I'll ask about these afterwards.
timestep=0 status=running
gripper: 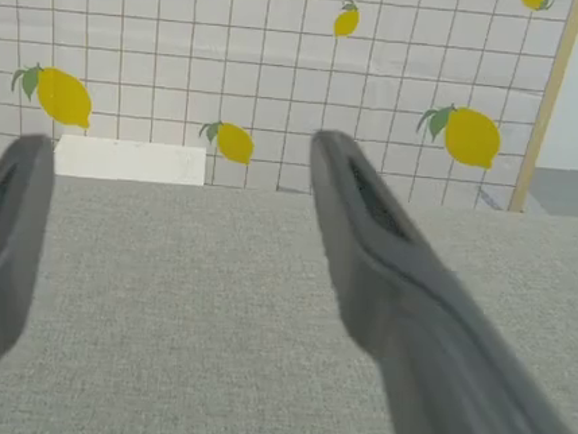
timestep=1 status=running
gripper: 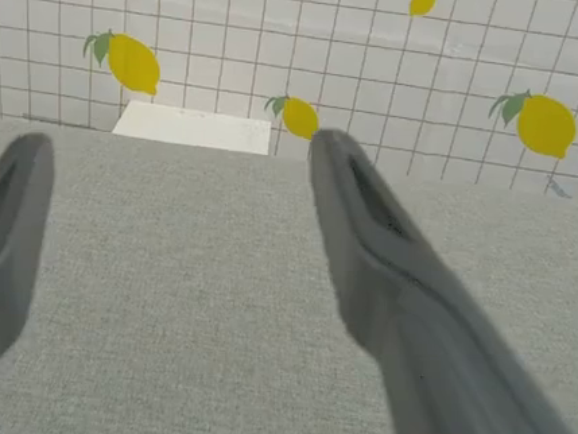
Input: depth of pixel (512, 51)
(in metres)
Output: 0.912m
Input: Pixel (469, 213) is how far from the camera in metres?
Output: 0.445m
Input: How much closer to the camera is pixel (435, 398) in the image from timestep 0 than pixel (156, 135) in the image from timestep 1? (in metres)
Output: 0.811m
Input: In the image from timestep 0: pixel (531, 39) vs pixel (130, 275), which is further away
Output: pixel (531, 39)
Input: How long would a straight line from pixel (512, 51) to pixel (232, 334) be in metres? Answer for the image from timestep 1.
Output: 0.731m
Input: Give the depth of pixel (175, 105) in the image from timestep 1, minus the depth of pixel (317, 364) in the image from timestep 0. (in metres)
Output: 0.642m
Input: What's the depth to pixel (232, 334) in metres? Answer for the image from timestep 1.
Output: 0.312m
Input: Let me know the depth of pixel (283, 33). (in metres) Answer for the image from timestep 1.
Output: 0.898m
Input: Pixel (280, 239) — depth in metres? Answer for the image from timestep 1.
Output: 0.379m
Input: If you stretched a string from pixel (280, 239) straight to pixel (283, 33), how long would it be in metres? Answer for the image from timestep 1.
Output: 0.582m
